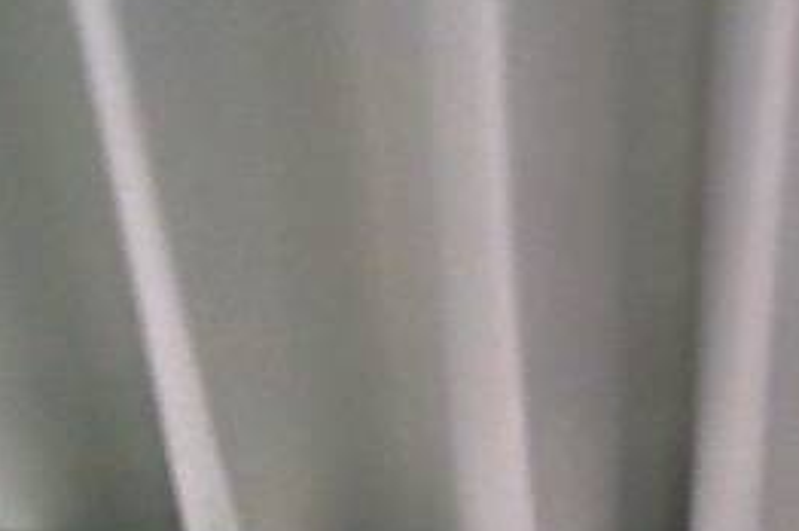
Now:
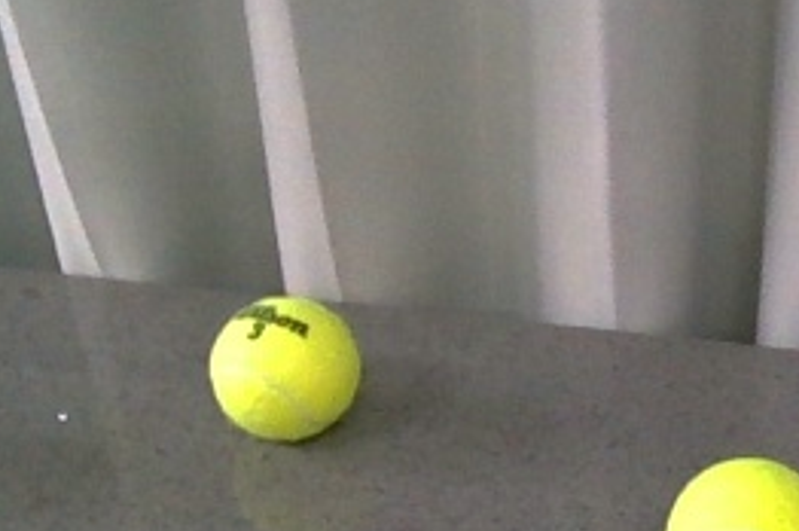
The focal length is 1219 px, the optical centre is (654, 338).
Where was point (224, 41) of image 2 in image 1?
[112, 299]
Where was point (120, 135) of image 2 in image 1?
[1, 395]
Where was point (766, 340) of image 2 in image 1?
out of view
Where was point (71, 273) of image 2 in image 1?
out of view
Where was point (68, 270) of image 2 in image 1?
out of view
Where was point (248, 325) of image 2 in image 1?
out of view
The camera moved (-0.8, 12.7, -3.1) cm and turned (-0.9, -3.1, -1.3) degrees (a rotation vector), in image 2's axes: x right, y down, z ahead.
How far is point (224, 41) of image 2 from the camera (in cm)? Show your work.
Same point in image 1: (112, 299)
Lens distortion: small
With the camera's turn undone = (112, 299) rotated by (0.9, 3.1, 1.3) degrees = (190, 270)
Parallax in y = 270 - 41 = 229 px
Pixels from centre = 270 - 338 = -68 px
Depth = (focal length · move down - pixels from centre · move ahead) / parallax = (1219 · 12.7 - (-68) · (-3.1)) / 229 = (15481.3 - 210.8) / 229 = 15270.5 / 229 = 66.7 cm
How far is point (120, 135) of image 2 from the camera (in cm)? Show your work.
Same point in image 1: (1, 395)
Lens distortion: small
With the camera's turn undone = (1, 395) rotated by (0.9, 3.1, 1.3) degrees = (83, 361)
Parallax in y = 361 - 135 = 226 px
Pixels from centre = 361 - 338 = 23 px
Depth = (focal length · move down - pixels from centre · move ahead) / parallax = (1219 · 12.7 - 23 · (-3.1)) / 226 = (15481.3 - (-71.3)) / 226 = 15552.6 / 226 = 68.8 cm
